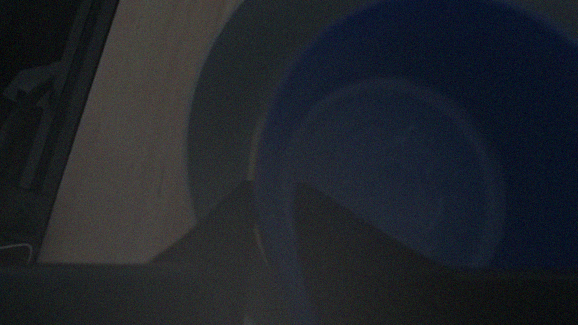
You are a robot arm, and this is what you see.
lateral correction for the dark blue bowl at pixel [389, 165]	Right 0.048 metres
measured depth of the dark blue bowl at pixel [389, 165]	0.142 metres
